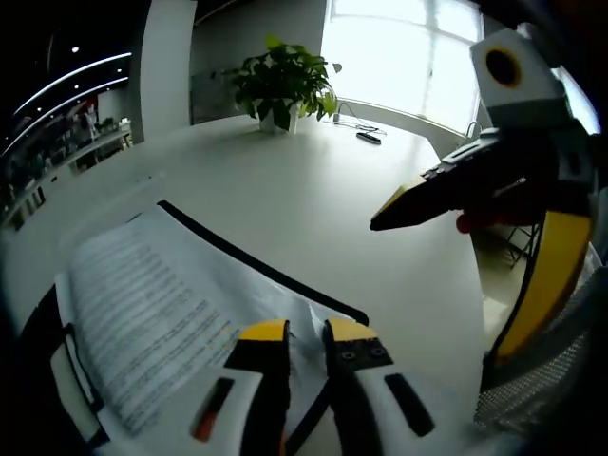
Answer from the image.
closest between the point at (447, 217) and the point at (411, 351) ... The point at (411, 351).
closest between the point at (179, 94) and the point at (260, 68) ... The point at (260, 68).
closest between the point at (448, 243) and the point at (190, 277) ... The point at (190, 277).
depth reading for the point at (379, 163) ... 46.3 cm.
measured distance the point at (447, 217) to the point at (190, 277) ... 38.6 cm.
